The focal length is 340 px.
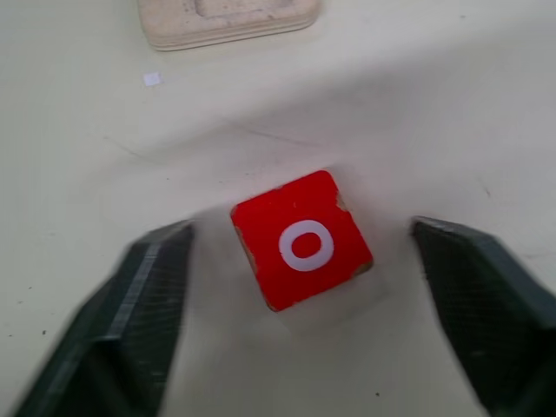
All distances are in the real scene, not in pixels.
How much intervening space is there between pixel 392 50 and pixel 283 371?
0.359 feet

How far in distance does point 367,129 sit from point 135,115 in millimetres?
77

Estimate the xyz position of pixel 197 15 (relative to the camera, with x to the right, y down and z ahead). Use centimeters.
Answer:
(-2.6, -6.7, 11.8)

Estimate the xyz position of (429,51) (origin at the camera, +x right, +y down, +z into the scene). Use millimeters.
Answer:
(54, -55, 118)

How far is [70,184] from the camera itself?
108mm

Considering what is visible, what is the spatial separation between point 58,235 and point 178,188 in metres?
0.039

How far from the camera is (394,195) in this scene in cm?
10.6

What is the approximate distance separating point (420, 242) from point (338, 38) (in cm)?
7.5

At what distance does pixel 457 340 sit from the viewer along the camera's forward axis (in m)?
0.076

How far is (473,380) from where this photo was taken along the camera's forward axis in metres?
0.072

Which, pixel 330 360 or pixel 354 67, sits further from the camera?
pixel 354 67

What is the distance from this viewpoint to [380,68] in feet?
0.383

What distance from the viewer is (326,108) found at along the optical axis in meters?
0.114

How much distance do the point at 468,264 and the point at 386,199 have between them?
3.7cm

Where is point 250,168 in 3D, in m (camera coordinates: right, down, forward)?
(-0.007, -0.013, 0.109)

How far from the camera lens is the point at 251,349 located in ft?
0.309

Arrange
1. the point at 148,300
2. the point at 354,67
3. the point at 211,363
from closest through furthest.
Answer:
the point at 148,300 → the point at 211,363 → the point at 354,67

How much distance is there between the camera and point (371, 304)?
0.096 meters

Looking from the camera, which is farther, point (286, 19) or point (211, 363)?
point (286, 19)

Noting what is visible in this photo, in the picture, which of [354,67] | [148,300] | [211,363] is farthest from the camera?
[354,67]

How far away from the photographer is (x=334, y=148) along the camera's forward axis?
111mm

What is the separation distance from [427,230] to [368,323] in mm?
30

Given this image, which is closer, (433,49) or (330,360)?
(330,360)
